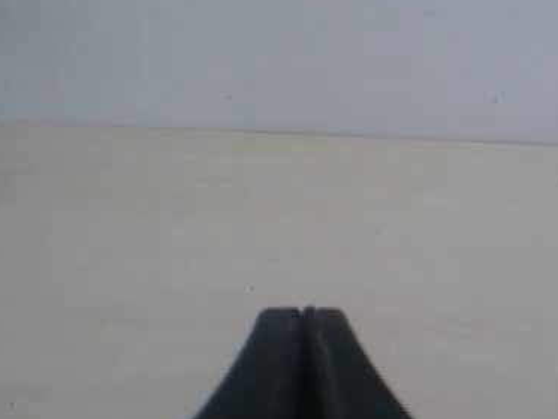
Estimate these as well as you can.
the surface at (x=271, y=373) camera depth (inches)	3.7
the surface at (x=539, y=142) to the surface at (x=57, y=379) dist (inches)	19.0
depth reading for the surface at (x=539, y=142) (inches)	26.9
the surface at (x=428, y=192) distance from the surface at (x=12, y=180) (inches)	12.9
